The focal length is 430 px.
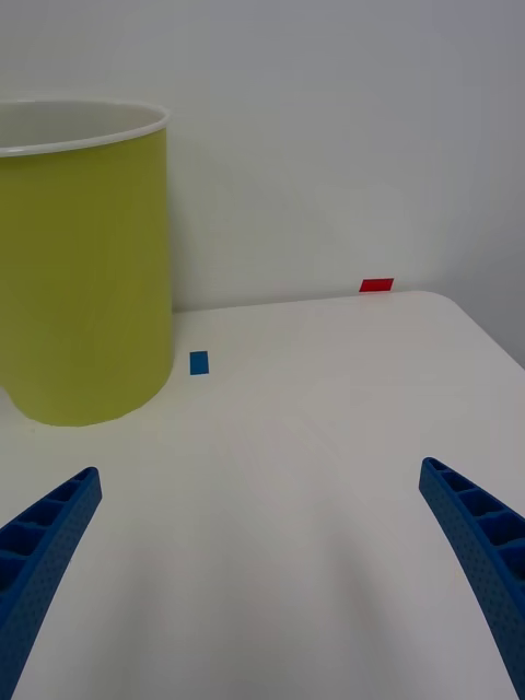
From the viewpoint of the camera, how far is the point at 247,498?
32.2 centimetres

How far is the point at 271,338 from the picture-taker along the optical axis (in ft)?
1.595

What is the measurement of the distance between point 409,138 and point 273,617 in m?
0.462

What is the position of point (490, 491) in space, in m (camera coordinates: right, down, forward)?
(0.177, 0.109, 0.328)

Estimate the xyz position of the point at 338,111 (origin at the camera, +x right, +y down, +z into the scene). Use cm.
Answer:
(7.7, -24.0, 42.5)

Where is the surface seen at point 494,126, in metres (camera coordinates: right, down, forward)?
(0.254, -0.244, 0.460)

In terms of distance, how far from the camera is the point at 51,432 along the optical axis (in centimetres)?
37.1

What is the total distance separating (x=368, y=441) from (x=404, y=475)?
0.136 ft

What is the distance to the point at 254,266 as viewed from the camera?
1.701 ft

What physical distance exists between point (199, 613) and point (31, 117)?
1.369ft

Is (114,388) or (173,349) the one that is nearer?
(114,388)

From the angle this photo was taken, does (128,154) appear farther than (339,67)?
No

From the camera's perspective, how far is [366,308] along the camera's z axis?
0.542m

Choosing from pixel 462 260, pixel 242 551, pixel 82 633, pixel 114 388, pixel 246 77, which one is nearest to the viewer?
pixel 82 633

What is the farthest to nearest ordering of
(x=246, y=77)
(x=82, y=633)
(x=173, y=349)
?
(x=173, y=349)
(x=246, y=77)
(x=82, y=633)

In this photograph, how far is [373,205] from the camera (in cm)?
49.8

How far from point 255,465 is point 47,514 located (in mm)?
233

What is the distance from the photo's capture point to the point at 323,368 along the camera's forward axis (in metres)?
0.446

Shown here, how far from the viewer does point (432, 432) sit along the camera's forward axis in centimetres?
37.7

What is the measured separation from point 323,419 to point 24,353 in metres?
0.251

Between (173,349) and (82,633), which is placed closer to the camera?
(82,633)

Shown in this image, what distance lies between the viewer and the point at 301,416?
0.391 m

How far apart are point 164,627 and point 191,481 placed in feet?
0.336
